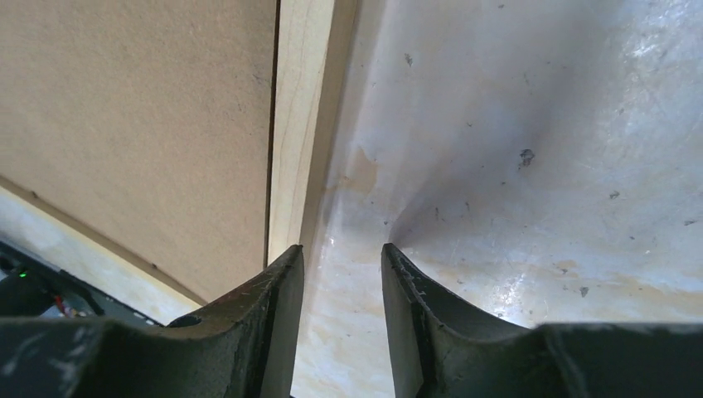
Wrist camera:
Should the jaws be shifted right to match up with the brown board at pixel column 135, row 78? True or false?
False.
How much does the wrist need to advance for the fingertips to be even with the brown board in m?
0.059 m.
